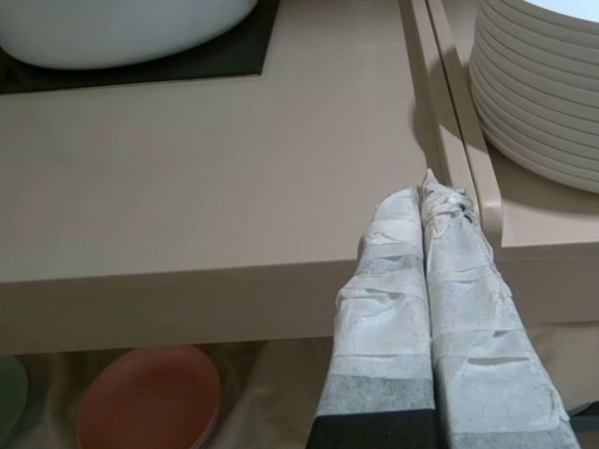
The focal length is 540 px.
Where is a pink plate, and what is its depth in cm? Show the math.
Position in the image: (151, 405)
Edge pixels: (78, 417), (218, 407)
Apparent size = √((218 - 78)² + (417 - 407)²) = 140 px
Real size ≈ 18.6 cm
Distance from the camera = focal length · real size / apparent size = 540 · 18.6 / 140 = 71.7 cm
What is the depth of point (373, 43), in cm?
56.3
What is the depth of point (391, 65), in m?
0.53
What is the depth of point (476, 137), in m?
0.39
